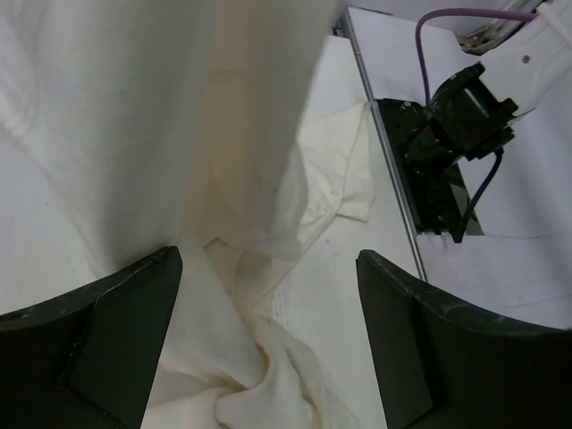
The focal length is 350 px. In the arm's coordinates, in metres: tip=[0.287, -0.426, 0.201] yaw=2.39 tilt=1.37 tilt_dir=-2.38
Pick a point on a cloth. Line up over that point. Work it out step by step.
Cloth: pixel (112, 84)
Where the gripper would land: (213, 328)
Offset right in the image: about -0.059 m
Offset up in the image: about 0.018 m
Image right, in the arm's axes = (cos(yaw), sin(yaw)) = (cos(2.39), sin(2.39)) = (-0.731, 0.683)
Image up, in the arm's axes = (-sin(yaw), cos(yaw)) = (-0.683, -0.731)
Move = offset right * image right + offset up * image up = -0.059 * (-0.731, 0.683) + 0.018 * (-0.683, -0.731) = (0.031, -0.053) m
Target = tip + move = (0.287, -0.426) + (0.031, -0.053) = (0.318, -0.479) m
Length of the move = sqrt(0.031^2 + (-0.053)^2) = 0.061 m
Lined up before the move (within 0.02 m)? 0.061 >= 0.02, so no
